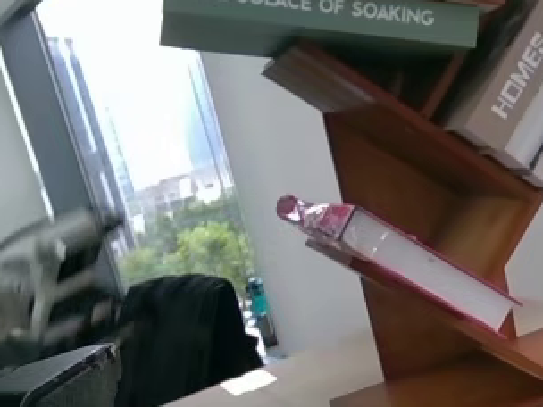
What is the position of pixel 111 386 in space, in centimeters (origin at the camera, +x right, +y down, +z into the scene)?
(-2.3, 2.7, 10.1)

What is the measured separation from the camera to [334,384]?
79.8 cm

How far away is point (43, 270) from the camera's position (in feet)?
1.87

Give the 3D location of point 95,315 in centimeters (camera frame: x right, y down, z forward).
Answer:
(-15.1, 9.6, 60.4)

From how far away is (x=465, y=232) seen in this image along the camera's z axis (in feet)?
2.24

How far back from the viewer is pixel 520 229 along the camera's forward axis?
1.982 feet

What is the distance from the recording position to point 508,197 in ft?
2.08

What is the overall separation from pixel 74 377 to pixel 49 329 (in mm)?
517

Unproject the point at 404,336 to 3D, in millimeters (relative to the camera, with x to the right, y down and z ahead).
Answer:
(143, 143, 744)

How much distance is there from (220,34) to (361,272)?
0.21 meters

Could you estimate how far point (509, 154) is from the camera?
555 mm

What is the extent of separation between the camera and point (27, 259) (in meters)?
0.57

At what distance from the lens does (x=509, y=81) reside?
54.2 cm

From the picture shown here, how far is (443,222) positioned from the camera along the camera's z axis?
0.74m
